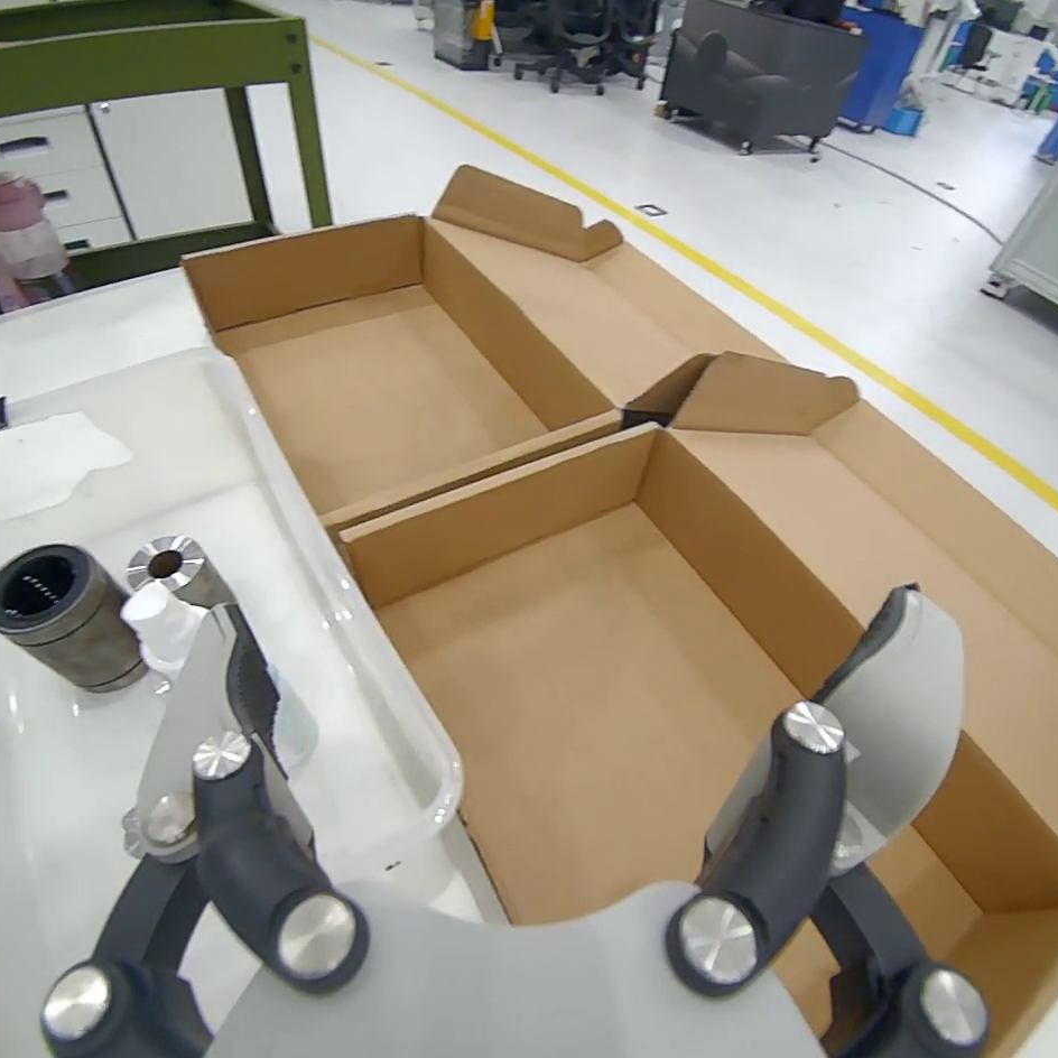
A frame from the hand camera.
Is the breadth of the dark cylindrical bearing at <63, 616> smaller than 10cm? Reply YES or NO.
YES
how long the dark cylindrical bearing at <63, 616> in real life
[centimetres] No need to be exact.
about 8cm
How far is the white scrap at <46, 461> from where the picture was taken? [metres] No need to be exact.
about 0.29m
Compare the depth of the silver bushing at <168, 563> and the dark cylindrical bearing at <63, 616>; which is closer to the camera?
the dark cylindrical bearing
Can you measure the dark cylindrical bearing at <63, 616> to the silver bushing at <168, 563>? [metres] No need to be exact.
about 0.06m
